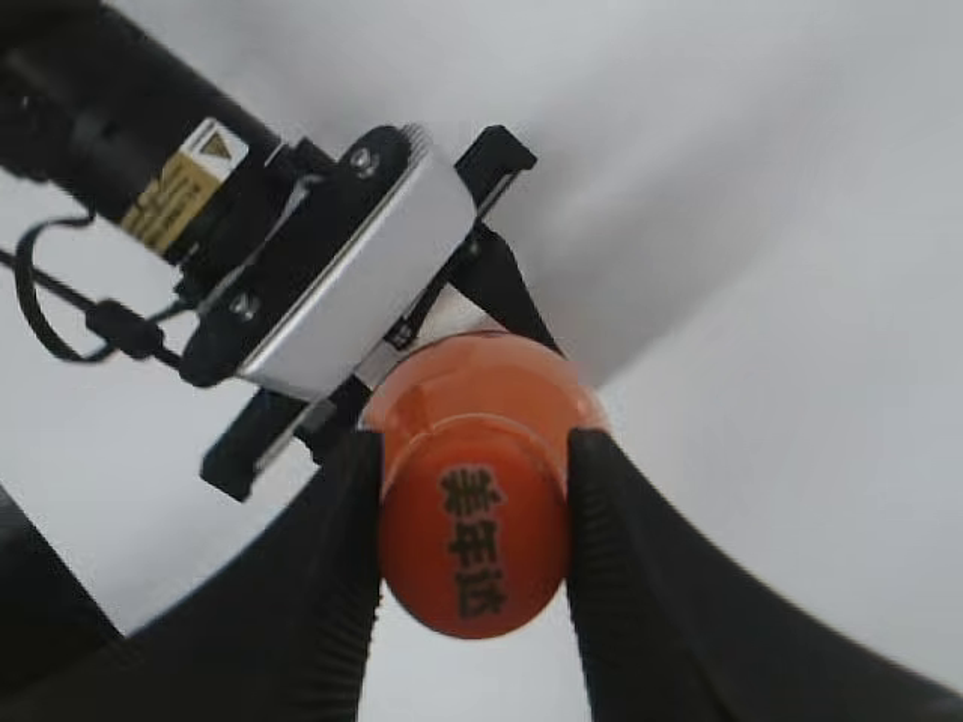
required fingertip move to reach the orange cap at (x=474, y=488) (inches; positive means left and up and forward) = [0.0, 0.3, -0.4]
